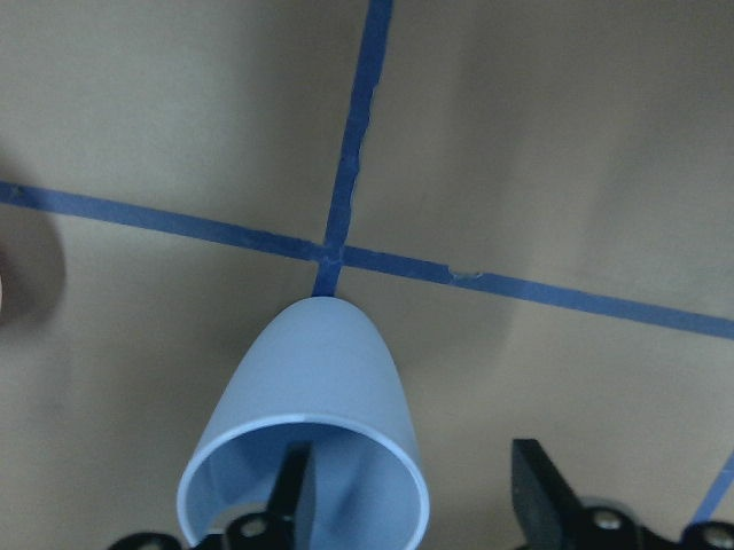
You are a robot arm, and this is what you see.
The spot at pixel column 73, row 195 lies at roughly 23cm from the camera.
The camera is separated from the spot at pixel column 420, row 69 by 21cm.
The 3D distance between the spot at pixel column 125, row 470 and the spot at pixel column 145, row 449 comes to 2cm.
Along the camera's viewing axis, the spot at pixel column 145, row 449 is 29cm out.
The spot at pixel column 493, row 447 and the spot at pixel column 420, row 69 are 20cm apart.
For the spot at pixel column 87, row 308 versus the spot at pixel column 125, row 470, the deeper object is the spot at pixel column 125, row 470.
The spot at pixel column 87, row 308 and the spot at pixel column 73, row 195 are 6cm apart.
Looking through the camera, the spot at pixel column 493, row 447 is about 29cm away.
